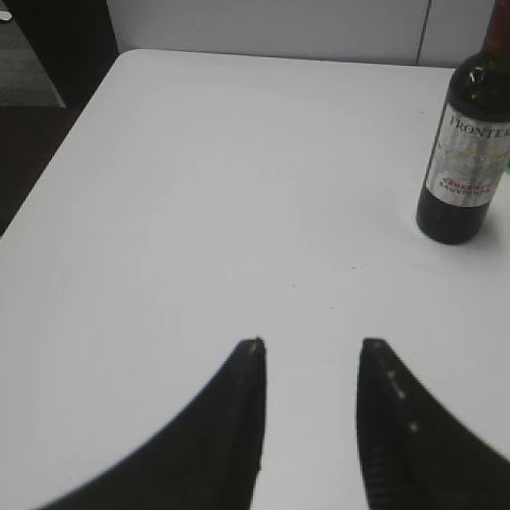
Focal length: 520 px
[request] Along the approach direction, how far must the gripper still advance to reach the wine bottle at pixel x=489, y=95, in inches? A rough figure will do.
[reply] 10 in
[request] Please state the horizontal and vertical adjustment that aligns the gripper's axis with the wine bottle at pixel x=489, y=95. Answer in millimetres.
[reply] Right by 122 mm / up by 40 mm
